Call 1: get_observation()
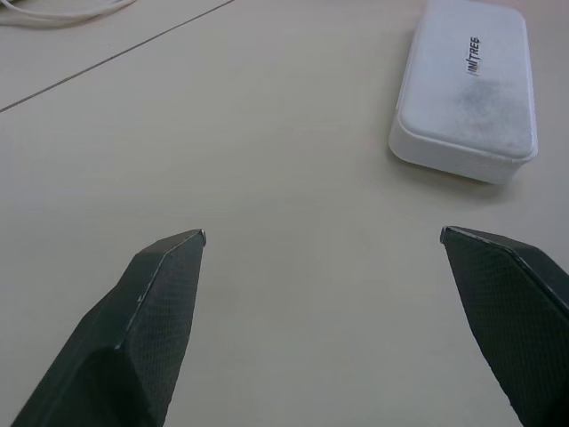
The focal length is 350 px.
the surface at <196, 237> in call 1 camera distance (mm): 95
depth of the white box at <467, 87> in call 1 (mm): 216
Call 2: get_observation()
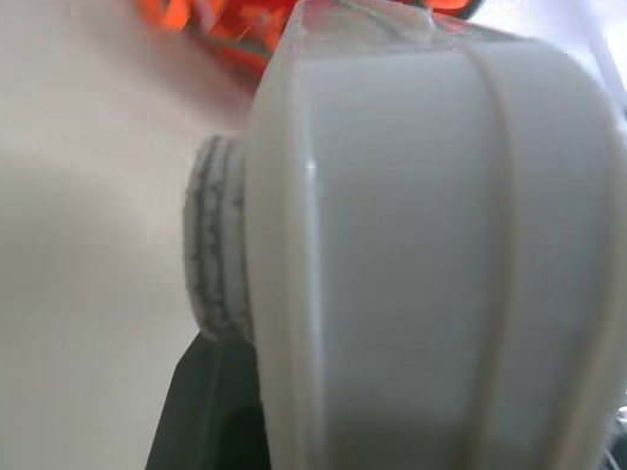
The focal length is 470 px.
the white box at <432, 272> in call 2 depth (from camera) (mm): 53
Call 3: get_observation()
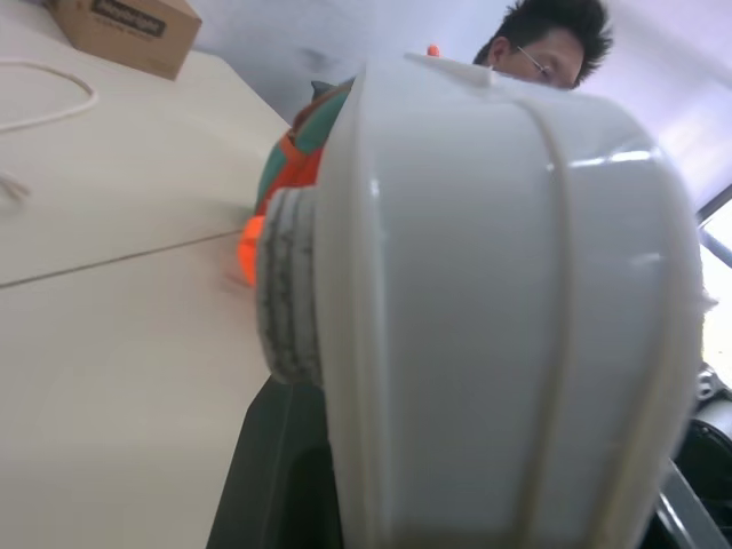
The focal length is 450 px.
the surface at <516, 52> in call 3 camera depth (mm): 827
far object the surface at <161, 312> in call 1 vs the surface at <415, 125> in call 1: surface at <415, 125> in call 1
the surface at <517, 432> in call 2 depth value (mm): 57
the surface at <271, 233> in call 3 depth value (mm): 57
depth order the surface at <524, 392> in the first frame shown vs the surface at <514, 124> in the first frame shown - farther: surface at <514, 124> in the first frame shown
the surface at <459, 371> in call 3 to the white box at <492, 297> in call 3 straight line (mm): 9
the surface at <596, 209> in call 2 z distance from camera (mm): 53
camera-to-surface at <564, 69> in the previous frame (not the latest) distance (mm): 57
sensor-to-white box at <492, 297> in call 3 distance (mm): 51
